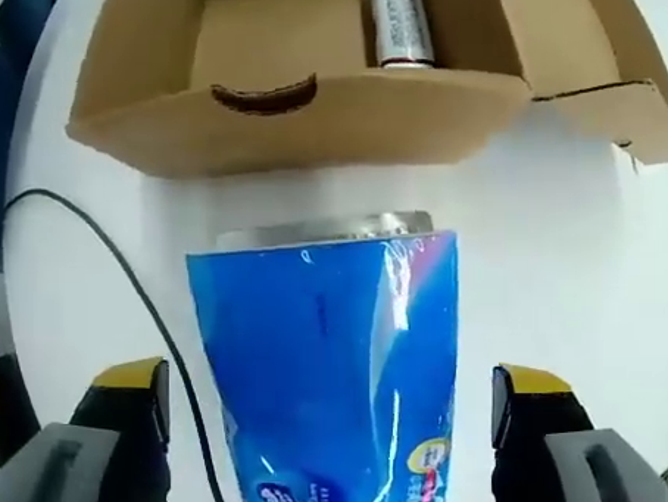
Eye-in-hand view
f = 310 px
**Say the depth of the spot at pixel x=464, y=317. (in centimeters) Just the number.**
16

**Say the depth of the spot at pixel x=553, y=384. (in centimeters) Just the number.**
7

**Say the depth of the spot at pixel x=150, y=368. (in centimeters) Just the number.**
9

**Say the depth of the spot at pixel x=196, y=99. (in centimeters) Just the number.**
7

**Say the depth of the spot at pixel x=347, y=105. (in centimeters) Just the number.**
8

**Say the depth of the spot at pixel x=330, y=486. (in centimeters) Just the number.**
10

